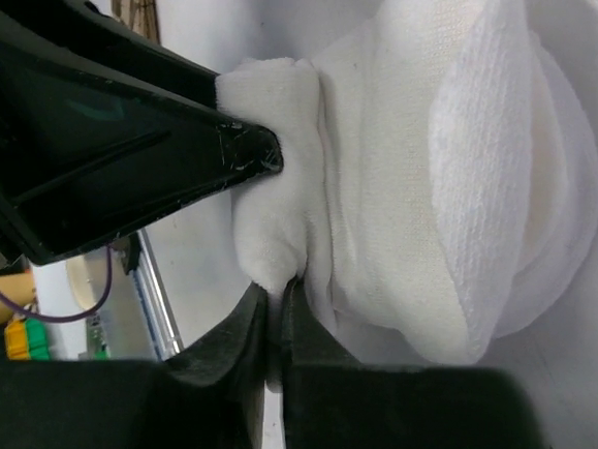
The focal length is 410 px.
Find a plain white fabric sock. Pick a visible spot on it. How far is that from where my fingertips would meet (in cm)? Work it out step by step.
Where the fingertips would meet: at (278, 288), depth ~ 14.9 cm
Plain white fabric sock: at (469, 247), depth ~ 7.6 cm
Ahead = object depth - fingertip depth = 7.6 - 14.9 = -7.3 cm
Right of the fingertips ~ 3.8 cm
Down from the fingertips ~ -1.7 cm
Distance = sqrt(ahead**2 + right**2 + down**2) = sqrt((-7.3)**2 + 3.8**2 + (-1.7)**2) = 8.4 cm
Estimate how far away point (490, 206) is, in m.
0.073
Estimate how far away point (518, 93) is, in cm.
6.9
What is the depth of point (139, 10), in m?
0.264
